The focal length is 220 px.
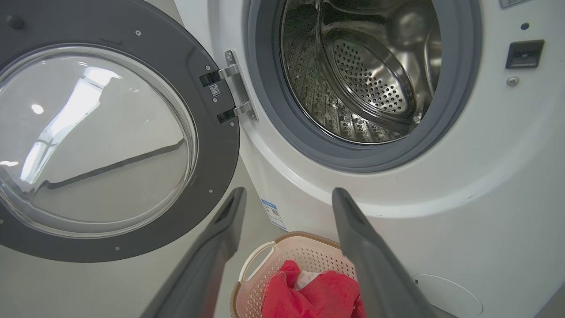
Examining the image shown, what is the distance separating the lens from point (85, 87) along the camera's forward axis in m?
0.284

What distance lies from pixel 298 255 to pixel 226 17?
47.4cm

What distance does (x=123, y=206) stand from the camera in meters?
0.361

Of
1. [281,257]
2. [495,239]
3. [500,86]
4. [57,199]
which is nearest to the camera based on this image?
[500,86]

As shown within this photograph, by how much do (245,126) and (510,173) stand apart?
410 mm

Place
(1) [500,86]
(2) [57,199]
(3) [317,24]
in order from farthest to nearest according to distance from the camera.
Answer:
(3) [317,24]
(2) [57,199]
(1) [500,86]

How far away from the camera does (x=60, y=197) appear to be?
308 millimetres

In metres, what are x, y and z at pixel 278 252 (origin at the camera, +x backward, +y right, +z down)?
(-0.463, -0.013, 0.198)

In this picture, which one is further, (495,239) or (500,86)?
(495,239)

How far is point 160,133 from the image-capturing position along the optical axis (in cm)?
35.1

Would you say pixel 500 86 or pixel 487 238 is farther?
pixel 487 238

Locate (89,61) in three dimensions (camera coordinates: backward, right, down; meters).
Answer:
(-0.280, -0.267, -0.136)

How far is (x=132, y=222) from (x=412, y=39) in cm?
66.5

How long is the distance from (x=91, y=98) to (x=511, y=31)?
1.541 feet

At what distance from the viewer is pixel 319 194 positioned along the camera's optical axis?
0.428 metres

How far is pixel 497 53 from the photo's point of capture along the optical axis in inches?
6.76

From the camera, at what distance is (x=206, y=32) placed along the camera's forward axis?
1.208 ft

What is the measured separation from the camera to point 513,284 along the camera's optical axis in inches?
9.83

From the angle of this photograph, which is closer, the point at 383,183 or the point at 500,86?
the point at 500,86

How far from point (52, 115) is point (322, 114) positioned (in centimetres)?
52.3

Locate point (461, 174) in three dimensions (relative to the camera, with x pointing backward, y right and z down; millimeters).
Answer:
(-242, 202, 16)

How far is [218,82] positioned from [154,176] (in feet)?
0.656

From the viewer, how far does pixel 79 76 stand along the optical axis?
27.7cm
